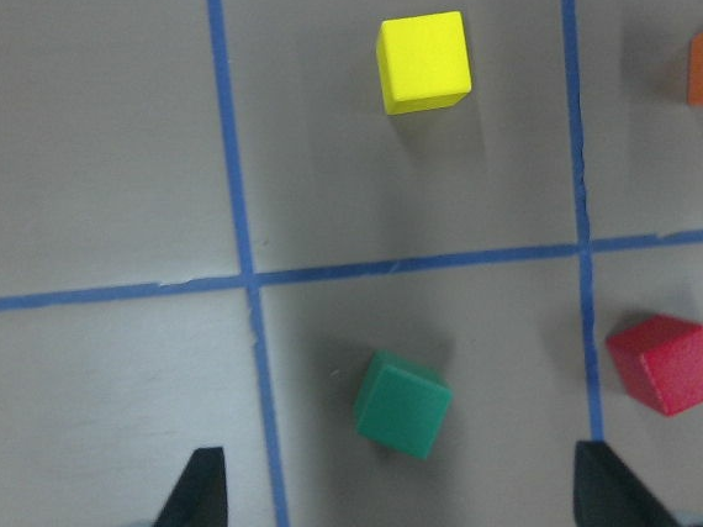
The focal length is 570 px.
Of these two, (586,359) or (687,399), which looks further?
(586,359)

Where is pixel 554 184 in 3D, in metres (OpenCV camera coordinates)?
(0.145, -0.057, 0.408)

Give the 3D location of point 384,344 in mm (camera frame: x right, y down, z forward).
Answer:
(24, 59, 414)

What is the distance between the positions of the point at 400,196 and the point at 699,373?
22.8 centimetres

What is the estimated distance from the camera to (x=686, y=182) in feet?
1.355

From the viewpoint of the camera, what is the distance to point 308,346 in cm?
41.1

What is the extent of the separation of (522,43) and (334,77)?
0.438 feet

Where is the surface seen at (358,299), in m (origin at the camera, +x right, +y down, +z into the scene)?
(0.005, 0.026, 0.410)

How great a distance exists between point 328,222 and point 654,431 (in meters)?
0.289

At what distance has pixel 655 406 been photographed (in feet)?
1.265

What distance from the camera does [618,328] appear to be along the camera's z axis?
42.1 centimetres

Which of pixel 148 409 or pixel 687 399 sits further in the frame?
pixel 148 409

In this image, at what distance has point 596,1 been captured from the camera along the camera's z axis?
39.8cm

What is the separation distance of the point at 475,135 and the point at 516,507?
0.906ft

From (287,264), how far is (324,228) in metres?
0.036

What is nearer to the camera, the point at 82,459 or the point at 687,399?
the point at 687,399

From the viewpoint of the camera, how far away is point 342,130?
0.398m

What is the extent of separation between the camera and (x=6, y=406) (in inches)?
15.95

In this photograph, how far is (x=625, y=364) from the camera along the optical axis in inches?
15.75

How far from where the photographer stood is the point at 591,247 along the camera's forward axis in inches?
16.30
